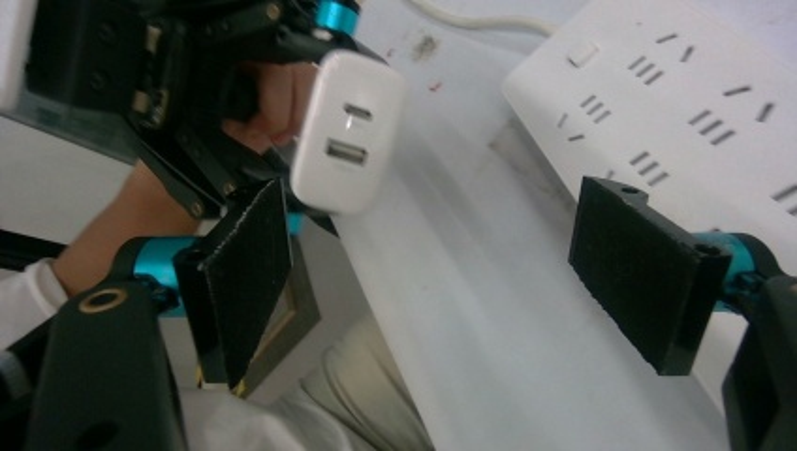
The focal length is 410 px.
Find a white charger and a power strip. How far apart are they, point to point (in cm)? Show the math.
White charger: at (356, 109), depth ≈ 12.1 cm
Power strip: at (655, 102), depth ≈ 17.4 cm
Offset across the image ≈ 12.4 cm
Depth offset = 17.4 - 12.1 = 5.3 cm
Total distance = √(offset across the image² + depth offset²) = √(12.4² + 5.3²) = 13.5 cm
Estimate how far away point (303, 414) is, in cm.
44.9
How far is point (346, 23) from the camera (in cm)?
14.8
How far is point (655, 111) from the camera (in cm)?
17.2
